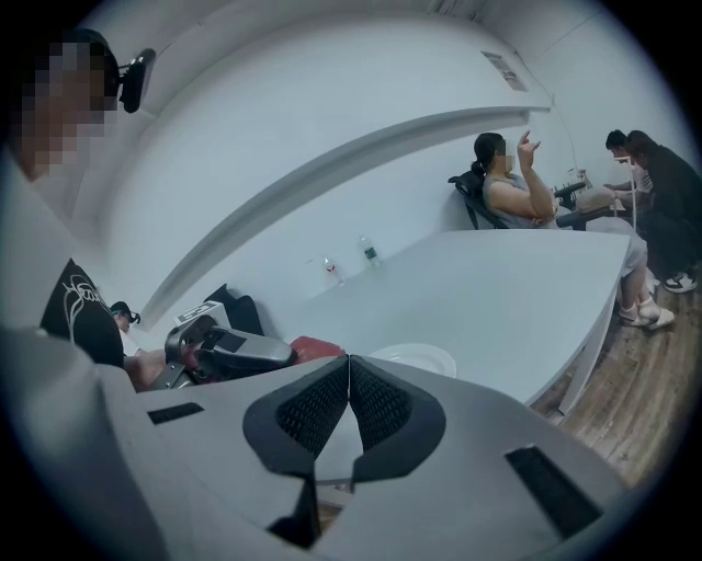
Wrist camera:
* **depth to the spot at pixel 246,243:** 97.8 centimetres.
* **front-most of the spot at pixel 407,250, the spot at pixel 484,377:** The spot at pixel 484,377.
* **range the spot at pixel 246,243 to the spot at pixel 282,240:** 26.0 centimetres.
* **the spot at pixel 282,240 camera distance:** 99.1 centimetres.
* **distance camera to the spot at pixel 284,242:** 99.5 centimetres.
* **the spot at pixel 225,281 depth (from camera):** 102.2 centimetres.
* **depth at the spot at pixel 405,163:** 92.3 centimetres.
